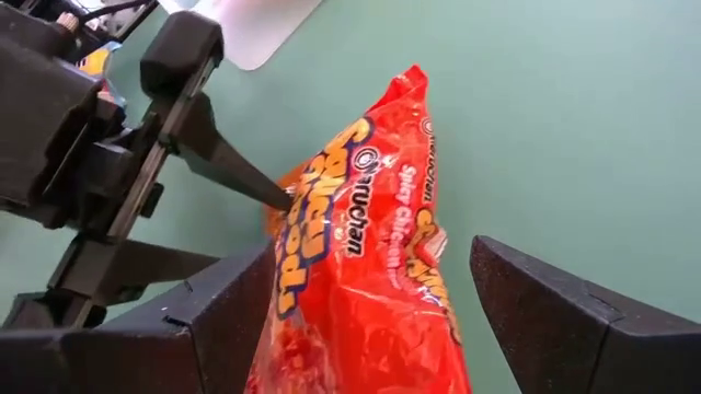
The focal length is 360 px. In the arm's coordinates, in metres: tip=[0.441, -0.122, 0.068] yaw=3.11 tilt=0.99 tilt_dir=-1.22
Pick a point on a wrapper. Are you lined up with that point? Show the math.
Wrapper: pixel (362, 273)
Where the gripper would land if lowered vertically: (406, 275)
Error right in the image ≈ -0.014 m
Error up in the image ≈ 0.002 m
Image right, in the arm's axes = (cos(yaw), sin(yaw)) = (cos(3.11), sin(3.11)) = (-1.000, 0.032)
Image up, in the arm's axes = (-sin(yaw), cos(yaw)) = (-0.032, -1.000)
Move = error right × image right + error up × image up = -0.014 × (-1.000, 0.032) + 0.002 × (-0.032, -1.000) = (0.014, -0.002) m
Goal = tip + move = (0.441, -0.122) + (0.014, -0.002) = (0.455, -0.124) m
Length of the move = √(0.014² + (-0.002)²) = 0.014 m
Lined up (within 0.02 m)? 0.014 < 0.02, so yes
